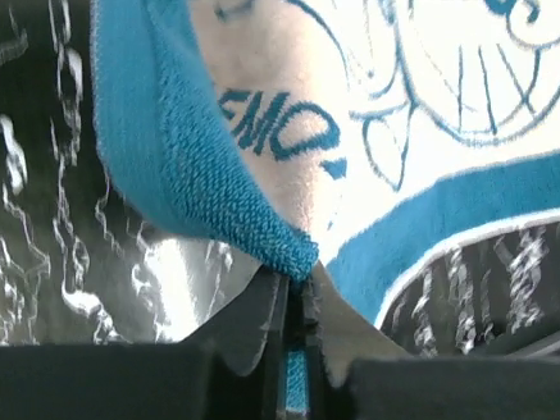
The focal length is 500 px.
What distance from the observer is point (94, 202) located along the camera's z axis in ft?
1.365

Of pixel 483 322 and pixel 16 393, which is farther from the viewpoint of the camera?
pixel 483 322

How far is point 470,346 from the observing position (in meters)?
0.602

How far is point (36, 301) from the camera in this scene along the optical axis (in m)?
0.402

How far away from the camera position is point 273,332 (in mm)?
84

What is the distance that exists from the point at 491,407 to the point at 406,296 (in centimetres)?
54.7

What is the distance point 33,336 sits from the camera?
0.402 m

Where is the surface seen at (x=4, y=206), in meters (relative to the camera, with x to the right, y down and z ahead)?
(-0.211, -0.003, 0.390)

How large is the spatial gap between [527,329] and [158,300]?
0.483 meters

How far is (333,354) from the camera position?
7.2 centimetres

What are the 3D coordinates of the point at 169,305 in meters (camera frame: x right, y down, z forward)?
(-0.096, 0.084, 0.446)

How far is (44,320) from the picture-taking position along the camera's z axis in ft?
1.328

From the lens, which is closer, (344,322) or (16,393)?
(16,393)

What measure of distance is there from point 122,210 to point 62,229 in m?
0.049

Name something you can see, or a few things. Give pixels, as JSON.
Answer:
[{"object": "patterned towel", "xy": [404, 77]}]

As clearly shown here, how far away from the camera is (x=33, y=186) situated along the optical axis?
1.303 ft

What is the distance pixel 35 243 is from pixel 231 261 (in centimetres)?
16.3

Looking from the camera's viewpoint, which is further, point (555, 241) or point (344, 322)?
point (555, 241)
